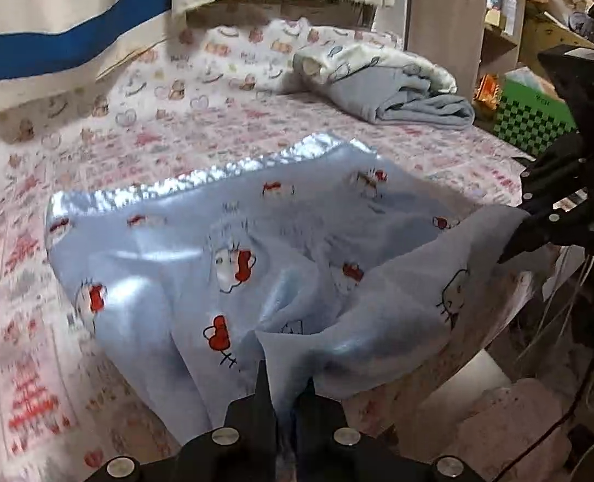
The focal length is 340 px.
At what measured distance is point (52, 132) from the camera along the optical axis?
399 mm

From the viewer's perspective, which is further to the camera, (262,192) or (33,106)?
(33,106)

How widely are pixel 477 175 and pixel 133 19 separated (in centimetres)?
51.8

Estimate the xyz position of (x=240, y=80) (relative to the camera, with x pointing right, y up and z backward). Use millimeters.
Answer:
(-95, 289, -548)

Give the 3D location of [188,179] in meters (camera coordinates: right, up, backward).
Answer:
(-0.098, 0.058, -0.294)

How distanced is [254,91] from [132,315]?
522 mm

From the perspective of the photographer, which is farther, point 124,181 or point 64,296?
point 124,181

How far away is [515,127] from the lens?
21.26 inches

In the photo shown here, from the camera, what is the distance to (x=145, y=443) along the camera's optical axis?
0.12 metres

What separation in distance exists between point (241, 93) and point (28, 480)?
608 millimetres

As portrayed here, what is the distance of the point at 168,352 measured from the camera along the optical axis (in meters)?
0.15

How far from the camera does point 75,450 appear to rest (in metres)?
0.11

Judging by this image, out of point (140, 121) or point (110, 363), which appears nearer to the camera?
point (110, 363)

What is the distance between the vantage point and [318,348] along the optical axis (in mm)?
105

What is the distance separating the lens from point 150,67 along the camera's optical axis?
0.44 m

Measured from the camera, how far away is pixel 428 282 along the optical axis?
0.406ft

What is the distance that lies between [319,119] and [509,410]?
1.507 feet
